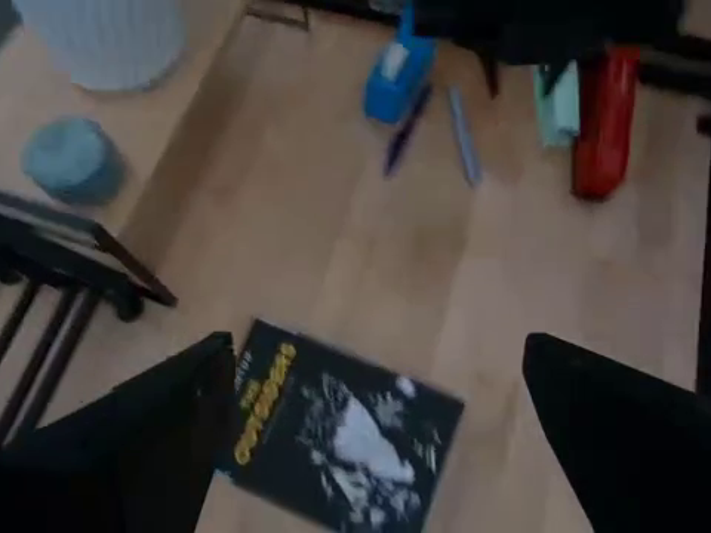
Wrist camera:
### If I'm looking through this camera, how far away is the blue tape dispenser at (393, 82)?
about 533 mm

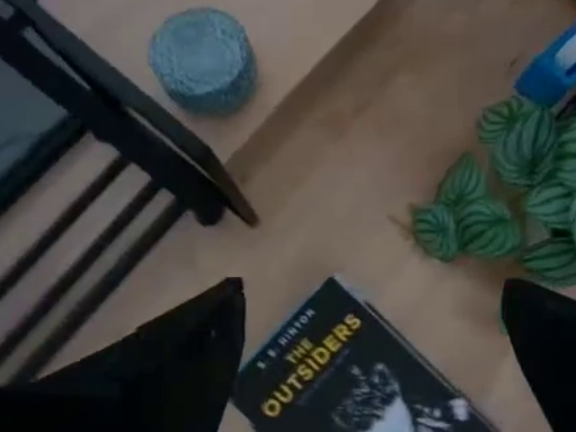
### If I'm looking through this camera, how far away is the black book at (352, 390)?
about 358 mm

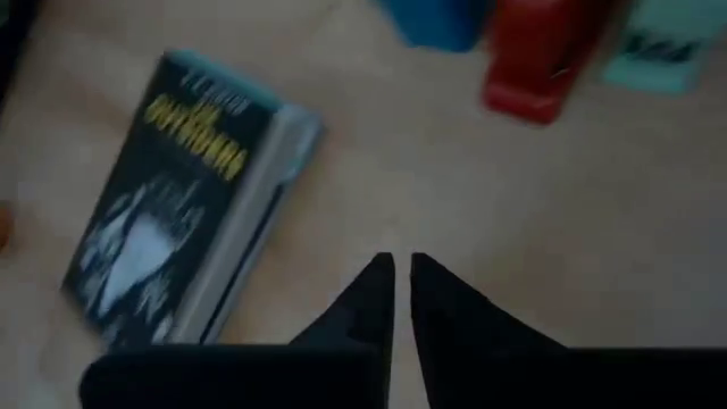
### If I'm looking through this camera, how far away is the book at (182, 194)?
about 258 mm

